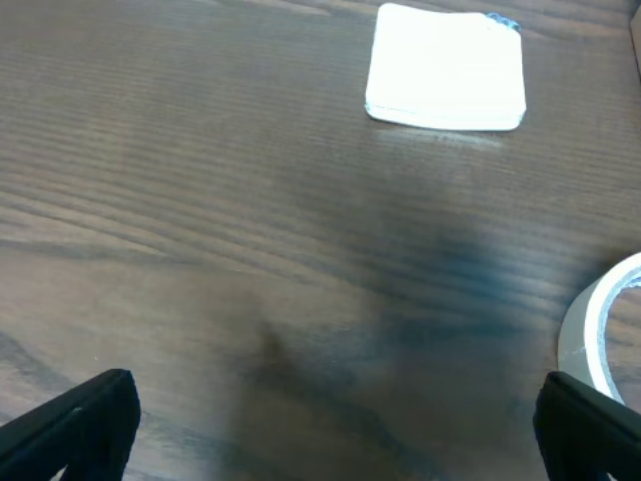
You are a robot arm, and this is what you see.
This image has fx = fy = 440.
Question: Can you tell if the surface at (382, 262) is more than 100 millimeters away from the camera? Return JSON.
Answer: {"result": true}

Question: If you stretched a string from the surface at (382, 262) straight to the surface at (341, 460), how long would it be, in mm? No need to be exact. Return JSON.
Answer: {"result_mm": 81}

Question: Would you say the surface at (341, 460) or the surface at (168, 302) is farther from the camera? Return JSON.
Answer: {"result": "surface at (168, 302)"}

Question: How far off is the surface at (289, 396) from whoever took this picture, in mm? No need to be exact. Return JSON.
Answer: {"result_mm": 170}

